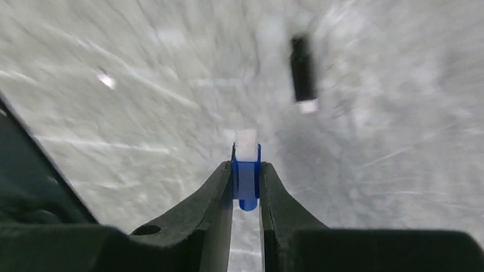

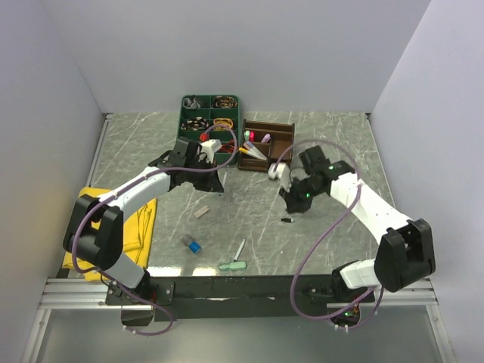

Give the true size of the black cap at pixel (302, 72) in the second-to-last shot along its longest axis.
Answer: 3.5 centimeters
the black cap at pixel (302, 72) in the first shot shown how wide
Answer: 1.2 centimeters
